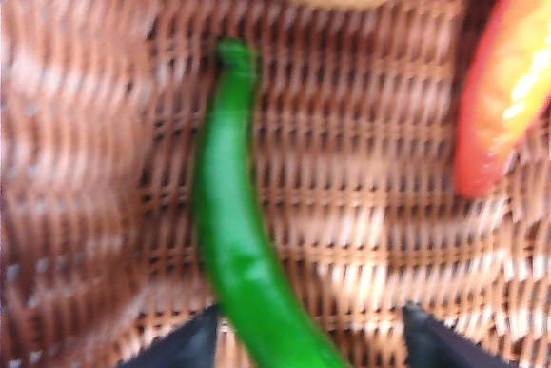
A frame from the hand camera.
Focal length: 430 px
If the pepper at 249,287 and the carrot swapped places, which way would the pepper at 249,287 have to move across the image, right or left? right
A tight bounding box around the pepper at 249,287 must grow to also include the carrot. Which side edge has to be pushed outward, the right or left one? right
